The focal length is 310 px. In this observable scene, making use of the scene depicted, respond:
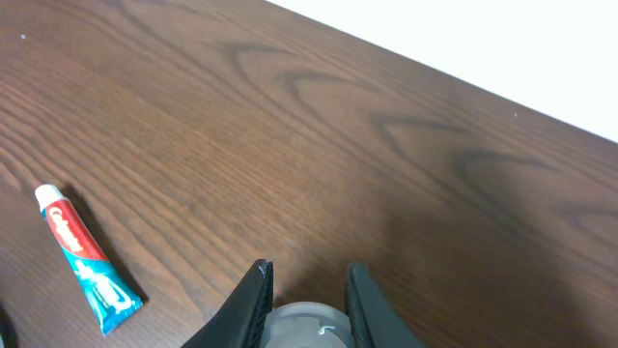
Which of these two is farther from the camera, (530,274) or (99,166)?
(99,166)

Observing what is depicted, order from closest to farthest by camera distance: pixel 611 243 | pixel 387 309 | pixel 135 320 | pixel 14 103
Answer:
pixel 387 309 → pixel 135 320 → pixel 611 243 → pixel 14 103

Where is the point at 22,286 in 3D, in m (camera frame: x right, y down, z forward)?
(-0.239, 0.096, 0.262)

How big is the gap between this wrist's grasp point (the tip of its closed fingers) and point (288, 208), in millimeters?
201

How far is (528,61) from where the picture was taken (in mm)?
296

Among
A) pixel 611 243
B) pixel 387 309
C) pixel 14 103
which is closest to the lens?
pixel 387 309

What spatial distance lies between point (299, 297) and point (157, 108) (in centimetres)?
24.7

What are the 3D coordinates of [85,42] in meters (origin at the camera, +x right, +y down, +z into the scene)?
(-0.271, -0.160, 0.381)

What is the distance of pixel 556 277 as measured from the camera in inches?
10.63

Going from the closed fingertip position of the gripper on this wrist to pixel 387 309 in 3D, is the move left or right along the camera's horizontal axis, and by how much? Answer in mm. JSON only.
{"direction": "right", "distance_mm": 17}

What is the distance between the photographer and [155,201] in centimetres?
29.6

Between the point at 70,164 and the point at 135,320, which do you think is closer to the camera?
the point at 135,320

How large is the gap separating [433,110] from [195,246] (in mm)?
281

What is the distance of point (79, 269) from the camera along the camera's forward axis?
0.254 m

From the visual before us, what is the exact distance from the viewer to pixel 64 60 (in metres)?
0.368

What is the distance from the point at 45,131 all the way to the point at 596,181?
22.29 inches

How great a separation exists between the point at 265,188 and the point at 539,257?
0.257 meters

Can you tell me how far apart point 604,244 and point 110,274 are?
17.10 inches

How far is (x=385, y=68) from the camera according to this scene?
1.209 feet

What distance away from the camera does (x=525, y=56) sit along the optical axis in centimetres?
29.3

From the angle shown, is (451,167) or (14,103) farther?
(14,103)

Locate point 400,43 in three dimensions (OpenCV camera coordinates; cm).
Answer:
(10.9, -14.9, 36.0)

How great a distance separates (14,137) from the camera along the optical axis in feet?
1.060

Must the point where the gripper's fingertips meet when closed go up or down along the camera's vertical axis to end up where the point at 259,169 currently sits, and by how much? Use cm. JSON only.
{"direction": "up", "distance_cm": 3.8}

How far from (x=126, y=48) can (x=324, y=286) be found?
1.177ft

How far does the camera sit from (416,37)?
0.342m

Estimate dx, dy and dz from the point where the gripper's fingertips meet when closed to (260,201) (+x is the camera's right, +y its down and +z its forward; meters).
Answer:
(-0.043, -0.007, 0.203)
